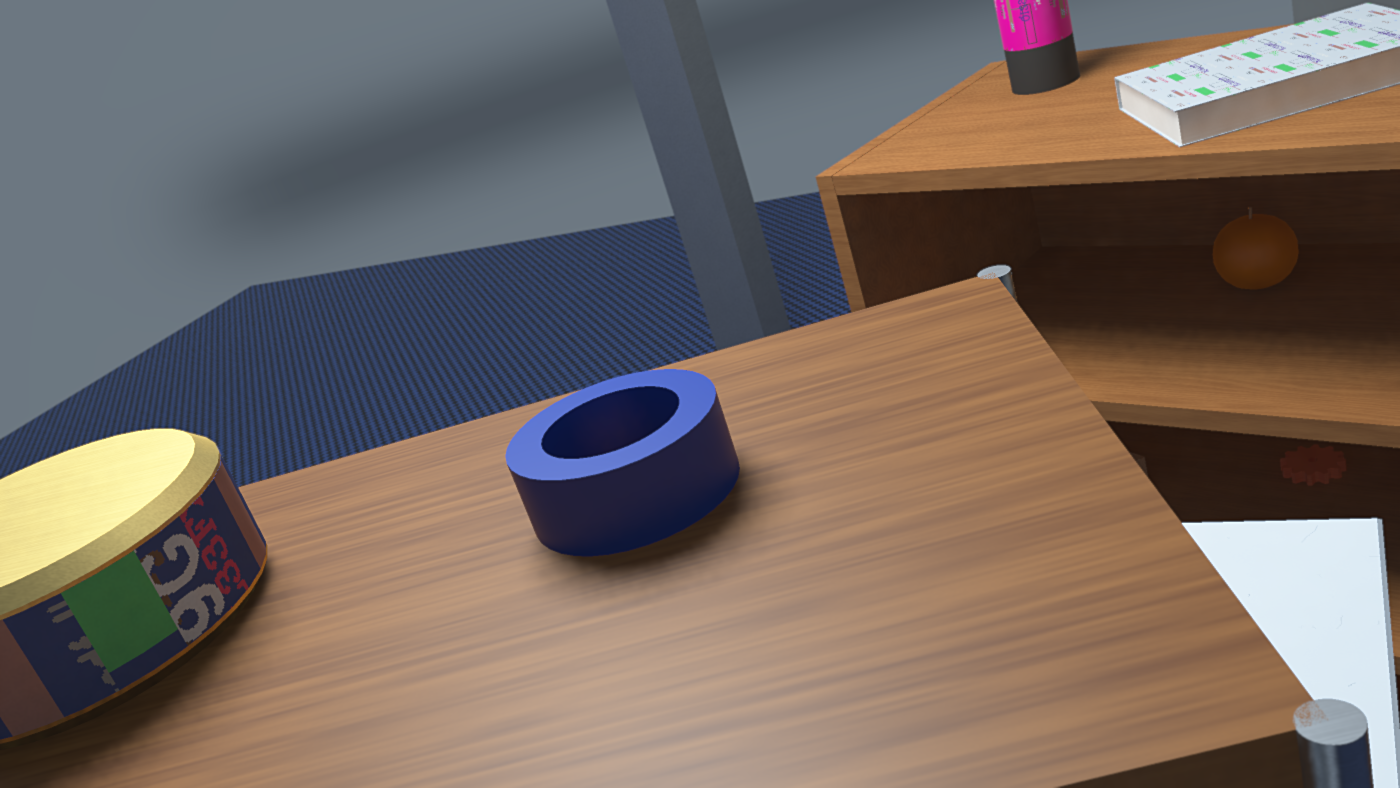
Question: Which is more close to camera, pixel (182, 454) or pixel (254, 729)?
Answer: pixel (254, 729)

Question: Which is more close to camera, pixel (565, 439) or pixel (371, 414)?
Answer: pixel (565, 439)

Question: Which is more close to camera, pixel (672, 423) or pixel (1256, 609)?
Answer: pixel (672, 423)

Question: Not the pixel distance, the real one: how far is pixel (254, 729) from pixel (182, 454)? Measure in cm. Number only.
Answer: 7.8

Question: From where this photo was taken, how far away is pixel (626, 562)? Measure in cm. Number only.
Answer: 25.3

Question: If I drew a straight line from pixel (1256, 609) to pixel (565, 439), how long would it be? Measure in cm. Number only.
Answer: 39.1

